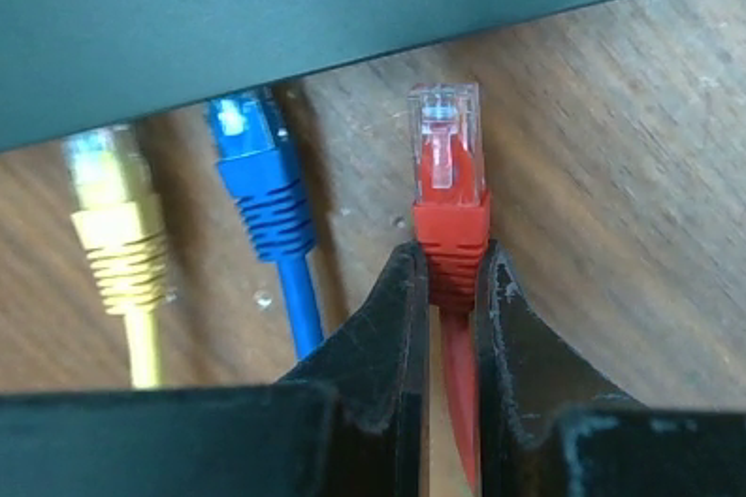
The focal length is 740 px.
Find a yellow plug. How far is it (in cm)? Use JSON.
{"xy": [119, 224], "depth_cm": 14.1}
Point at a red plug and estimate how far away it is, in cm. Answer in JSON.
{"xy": [451, 209], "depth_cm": 12.9}
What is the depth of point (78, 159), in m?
0.14
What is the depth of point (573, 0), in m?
0.12
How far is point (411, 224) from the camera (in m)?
0.16
